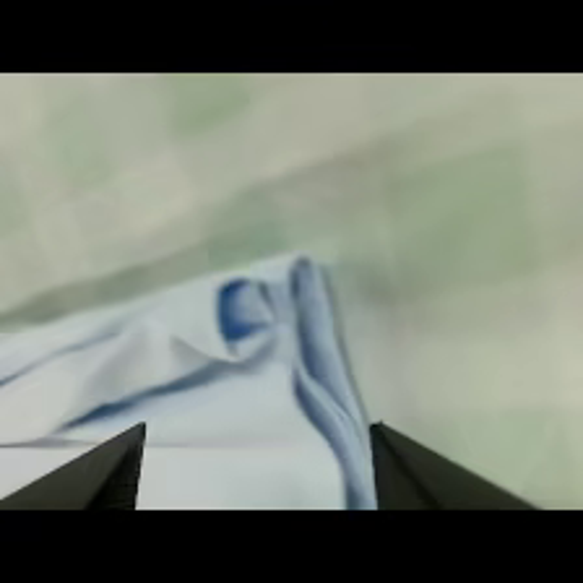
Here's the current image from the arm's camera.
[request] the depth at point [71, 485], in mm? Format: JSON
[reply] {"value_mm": 143}
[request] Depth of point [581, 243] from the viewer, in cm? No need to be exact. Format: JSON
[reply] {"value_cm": 16}
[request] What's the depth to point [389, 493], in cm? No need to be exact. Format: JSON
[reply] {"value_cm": 18}
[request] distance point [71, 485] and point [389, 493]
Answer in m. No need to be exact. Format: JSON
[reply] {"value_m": 0.09}
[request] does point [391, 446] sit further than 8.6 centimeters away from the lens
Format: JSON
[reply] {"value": true}
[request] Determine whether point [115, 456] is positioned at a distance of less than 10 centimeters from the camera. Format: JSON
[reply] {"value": false}
